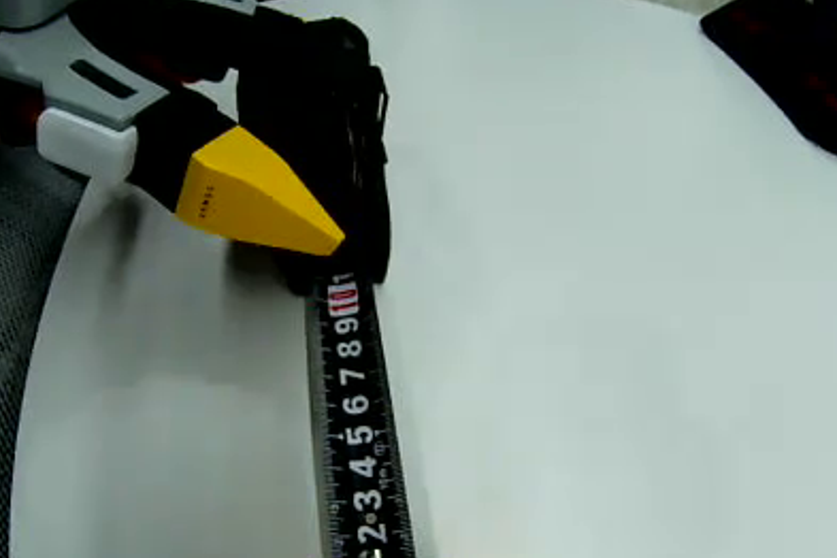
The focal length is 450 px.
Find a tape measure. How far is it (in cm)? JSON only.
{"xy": [367, 527], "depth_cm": 11.1}
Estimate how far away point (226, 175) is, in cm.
11.5
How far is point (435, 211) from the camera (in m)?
0.189
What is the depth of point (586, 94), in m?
0.230
